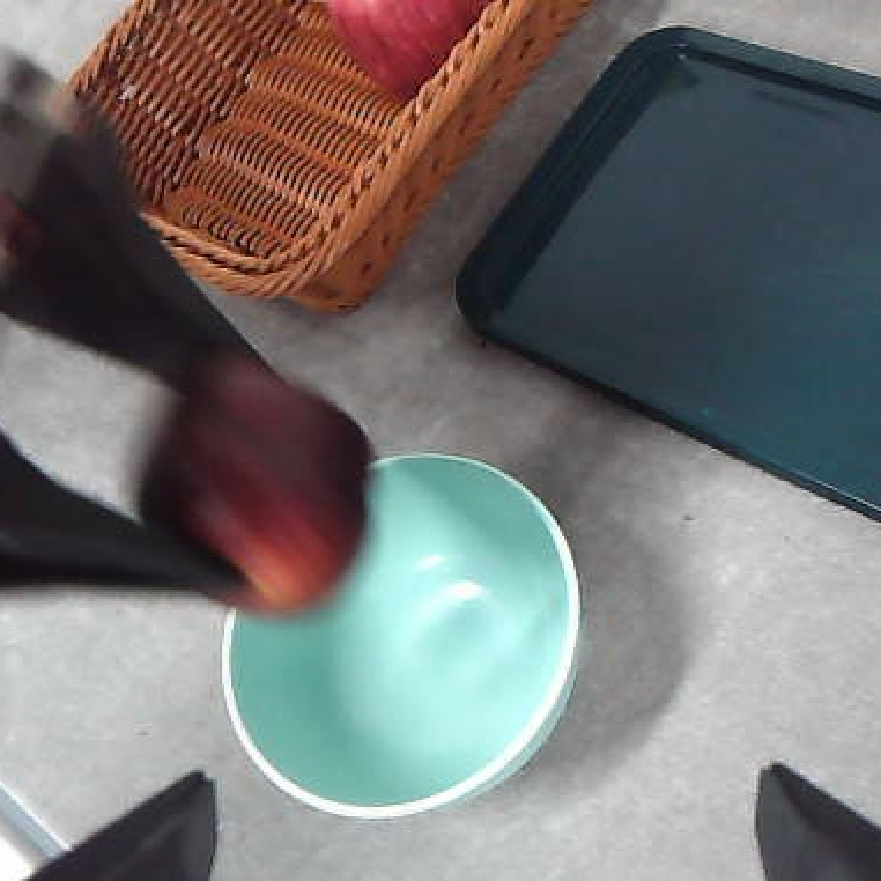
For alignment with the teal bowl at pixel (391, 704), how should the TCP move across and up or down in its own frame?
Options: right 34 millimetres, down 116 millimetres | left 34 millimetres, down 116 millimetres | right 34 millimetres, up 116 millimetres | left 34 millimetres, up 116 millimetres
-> left 34 millimetres, down 116 millimetres
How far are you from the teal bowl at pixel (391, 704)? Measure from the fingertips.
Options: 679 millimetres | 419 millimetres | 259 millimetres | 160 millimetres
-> 259 millimetres
